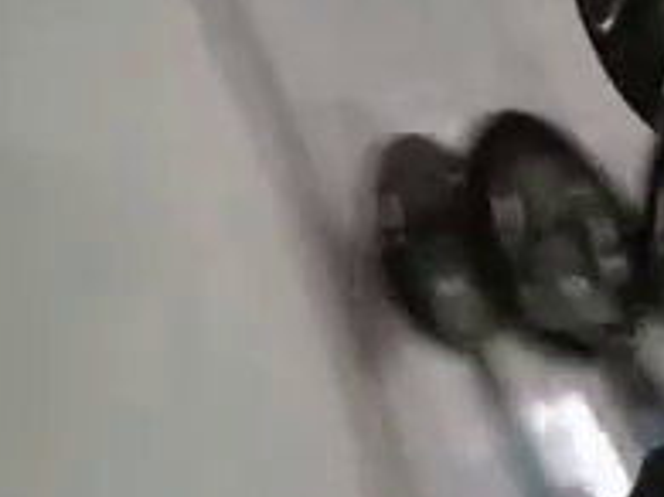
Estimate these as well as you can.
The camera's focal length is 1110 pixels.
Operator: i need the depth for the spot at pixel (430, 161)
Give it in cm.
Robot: 28.9 cm
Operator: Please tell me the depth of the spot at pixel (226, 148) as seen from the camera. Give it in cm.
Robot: 31.7 cm
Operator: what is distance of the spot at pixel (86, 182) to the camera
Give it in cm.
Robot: 31.9 cm
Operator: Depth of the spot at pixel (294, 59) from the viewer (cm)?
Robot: 32.5 cm
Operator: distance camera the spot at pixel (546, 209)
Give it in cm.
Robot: 26.9 cm
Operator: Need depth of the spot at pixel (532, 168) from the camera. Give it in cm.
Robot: 26.9 cm
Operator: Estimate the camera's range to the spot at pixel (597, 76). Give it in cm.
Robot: 31.0 cm
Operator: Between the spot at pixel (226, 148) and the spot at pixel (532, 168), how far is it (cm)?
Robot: 9.0 cm
